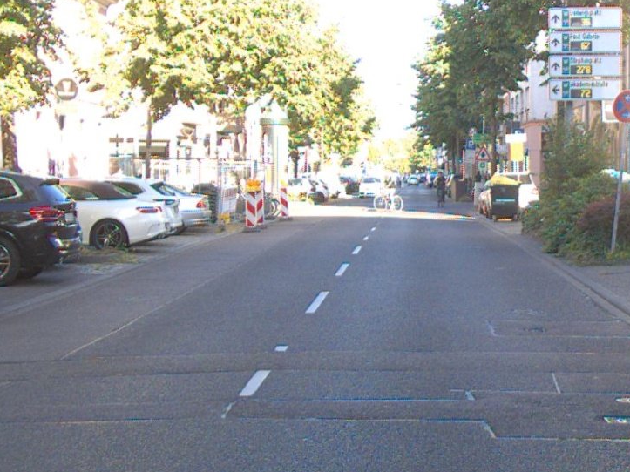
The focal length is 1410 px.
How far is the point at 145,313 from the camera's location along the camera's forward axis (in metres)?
16.7

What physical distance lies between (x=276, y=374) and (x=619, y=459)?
4.00 meters

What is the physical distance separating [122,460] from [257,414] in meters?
1.52

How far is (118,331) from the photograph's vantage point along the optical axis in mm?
15037

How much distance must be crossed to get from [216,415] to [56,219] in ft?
41.1

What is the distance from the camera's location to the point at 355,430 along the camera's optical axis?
865 cm

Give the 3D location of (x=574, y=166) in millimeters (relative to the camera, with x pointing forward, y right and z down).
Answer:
(31385, 5865, -1488)

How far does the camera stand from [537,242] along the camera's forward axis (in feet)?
101

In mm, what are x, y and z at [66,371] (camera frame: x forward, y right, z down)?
(12064, -2052, 1069)

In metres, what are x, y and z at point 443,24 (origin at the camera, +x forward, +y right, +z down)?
(61.71, 5.65, -8.89)

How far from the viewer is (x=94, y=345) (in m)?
13.7

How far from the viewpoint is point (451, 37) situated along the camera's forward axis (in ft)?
203

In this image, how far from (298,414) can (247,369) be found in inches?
87.2

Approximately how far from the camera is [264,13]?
5222 cm

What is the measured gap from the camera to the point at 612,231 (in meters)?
24.9

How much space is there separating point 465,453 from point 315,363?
391 cm

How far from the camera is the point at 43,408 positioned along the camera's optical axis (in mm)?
9847
